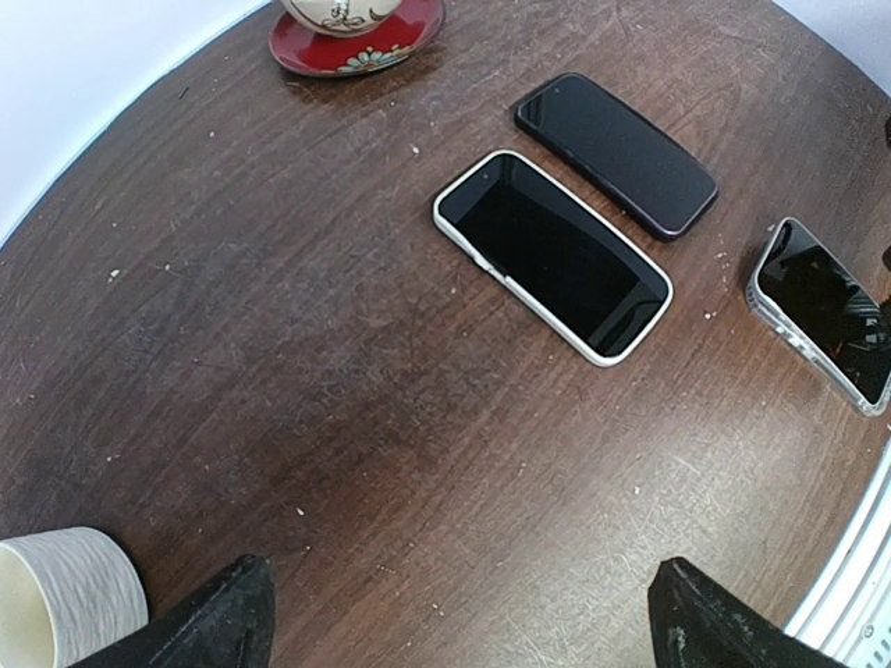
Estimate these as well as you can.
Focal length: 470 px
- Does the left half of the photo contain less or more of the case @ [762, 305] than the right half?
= less
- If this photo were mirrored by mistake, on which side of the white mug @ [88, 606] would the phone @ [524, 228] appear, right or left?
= left
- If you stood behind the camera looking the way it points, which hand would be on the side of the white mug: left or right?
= left
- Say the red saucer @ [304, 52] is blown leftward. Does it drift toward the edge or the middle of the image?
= the edge
